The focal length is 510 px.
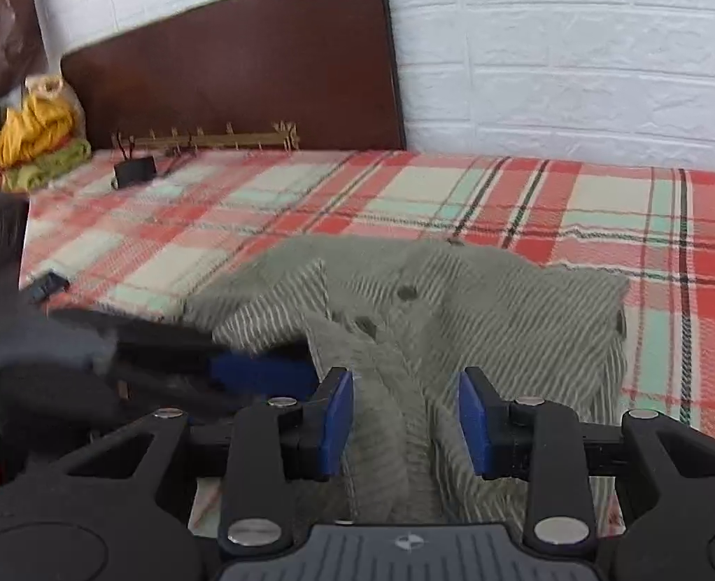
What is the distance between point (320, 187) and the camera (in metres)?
0.613

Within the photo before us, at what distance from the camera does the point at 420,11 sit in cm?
57.5

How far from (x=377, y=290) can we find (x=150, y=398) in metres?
0.173

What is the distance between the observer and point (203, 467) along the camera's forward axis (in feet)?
0.294

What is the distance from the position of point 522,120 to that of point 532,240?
0.762 ft

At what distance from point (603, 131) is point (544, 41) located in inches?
4.96

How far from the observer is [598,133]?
1.793 ft

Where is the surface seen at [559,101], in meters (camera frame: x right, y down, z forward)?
(0.234, -0.221, 0.551)

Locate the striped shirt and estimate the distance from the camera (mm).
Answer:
(438, 305), 295 mm

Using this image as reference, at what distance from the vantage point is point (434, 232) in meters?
0.481

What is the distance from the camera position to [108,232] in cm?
65.0

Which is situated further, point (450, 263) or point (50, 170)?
point (50, 170)

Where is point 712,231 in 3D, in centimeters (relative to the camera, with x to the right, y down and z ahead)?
(30.1, -4.6, 37.0)

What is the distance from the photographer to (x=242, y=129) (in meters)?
0.810

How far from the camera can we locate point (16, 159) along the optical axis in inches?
36.51

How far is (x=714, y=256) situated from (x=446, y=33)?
16.18 inches

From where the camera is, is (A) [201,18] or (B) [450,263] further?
(A) [201,18]

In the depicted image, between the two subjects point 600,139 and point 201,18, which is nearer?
point 600,139
